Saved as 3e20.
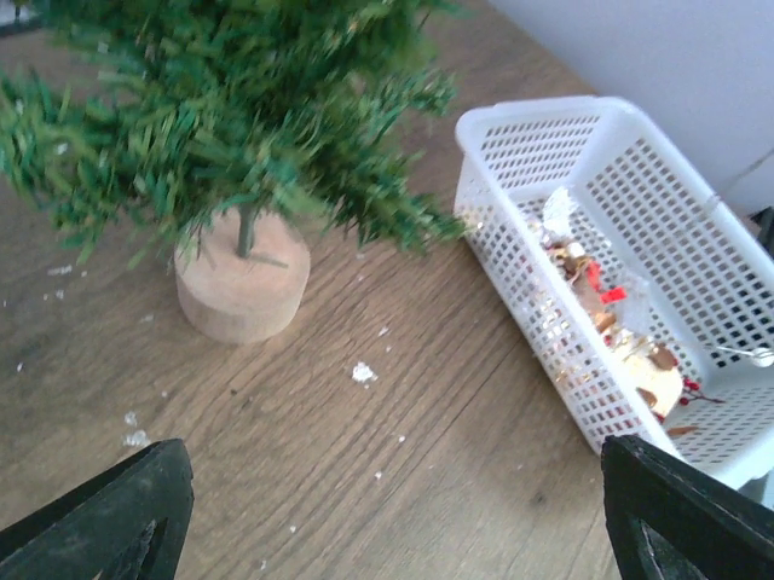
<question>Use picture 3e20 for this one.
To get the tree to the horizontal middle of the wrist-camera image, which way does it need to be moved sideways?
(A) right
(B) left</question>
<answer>(A)</answer>
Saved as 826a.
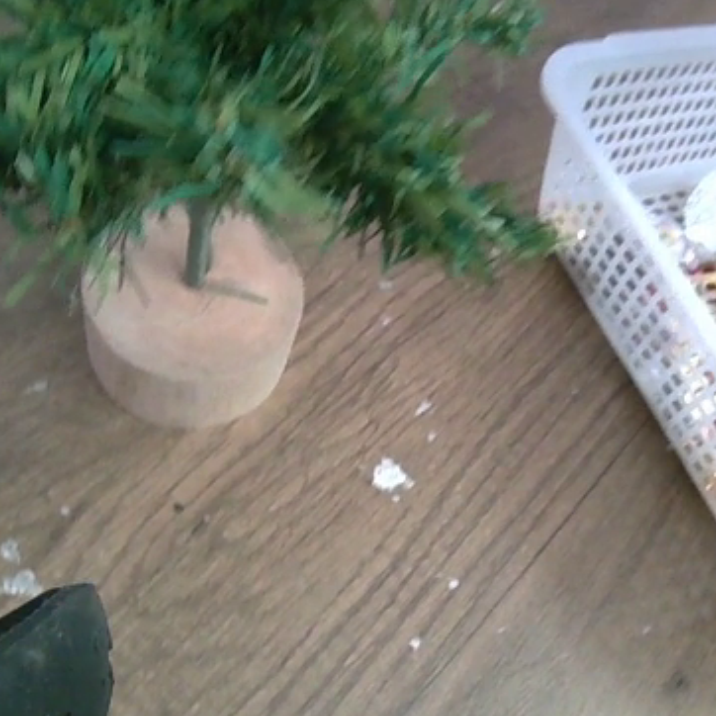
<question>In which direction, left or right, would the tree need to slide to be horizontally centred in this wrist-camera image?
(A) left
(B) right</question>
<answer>(B)</answer>
